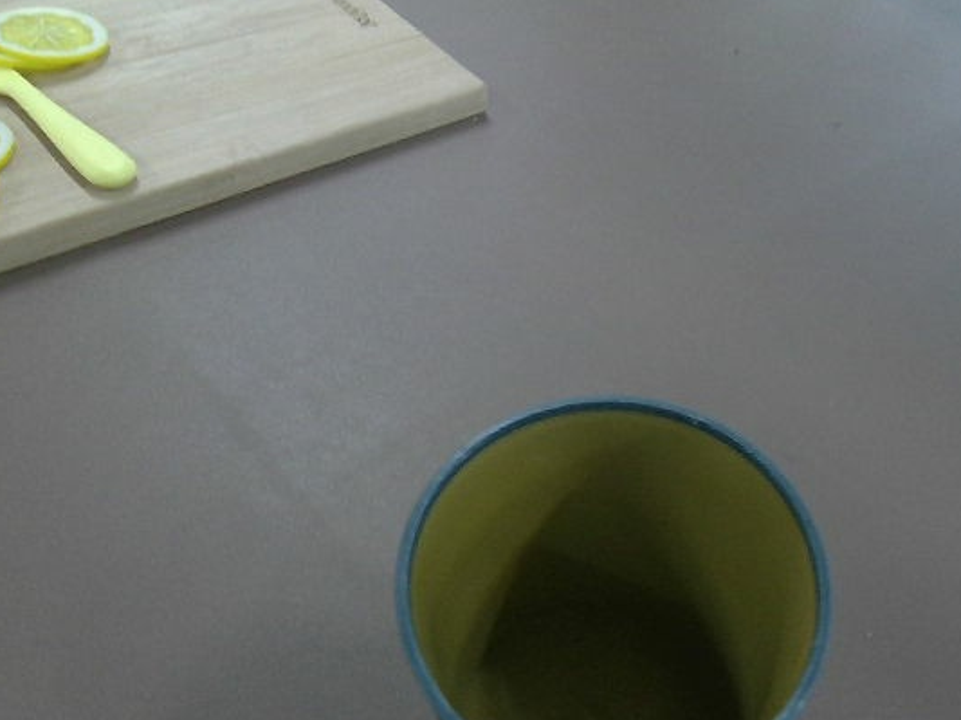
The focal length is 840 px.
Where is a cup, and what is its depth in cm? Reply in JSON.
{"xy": [588, 701], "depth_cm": 23.3}
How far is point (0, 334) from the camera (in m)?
0.299
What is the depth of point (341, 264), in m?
0.341
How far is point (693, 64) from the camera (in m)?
0.456
